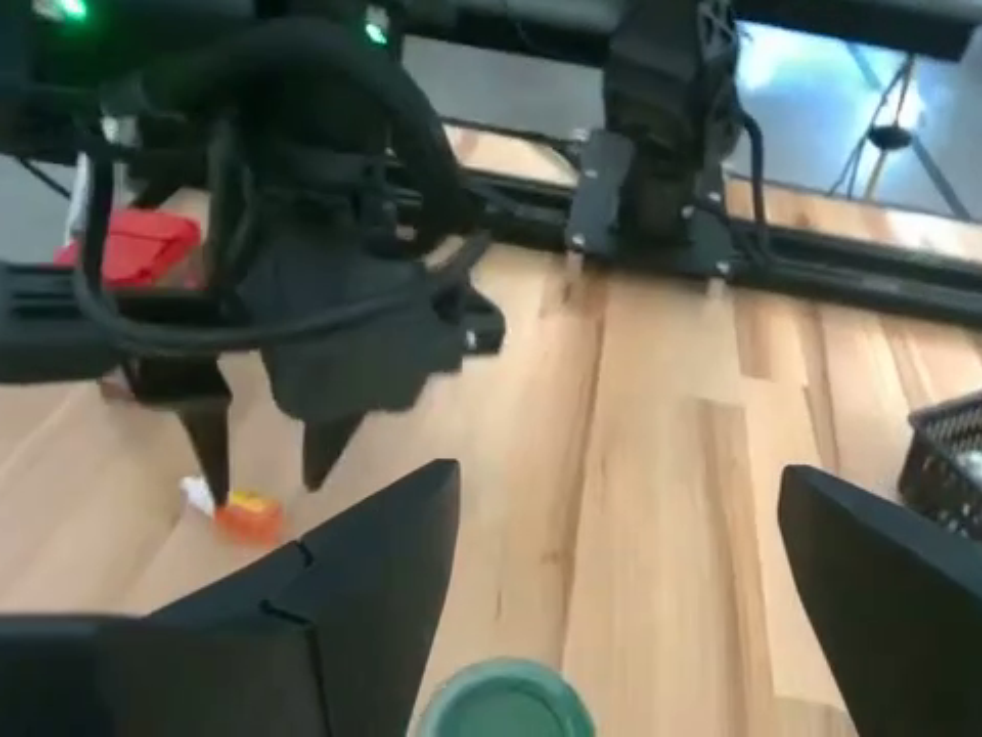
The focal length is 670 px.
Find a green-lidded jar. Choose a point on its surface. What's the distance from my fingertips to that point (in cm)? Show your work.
Where the fingertips would meet: pixel (637, 485), depth: about 10.9 cm
Green-lidded jar: pixel (506, 697), depth: about 16.8 cm
Ahead = object depth - fingertip depth = 16.8 - 10.9 = 5.9 cm
Right of the fingertips: about -2.7 cm
Down from the fingertips: about 6.4 cm
Total distance = sqrt(ahead^2 + right^2 + down^2) = sqrt(5.9^2 + (-2.7)^2 + 6.4^2) = 9.1 cm
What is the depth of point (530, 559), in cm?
31.5
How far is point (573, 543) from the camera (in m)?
0.33
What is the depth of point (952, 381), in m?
0.46
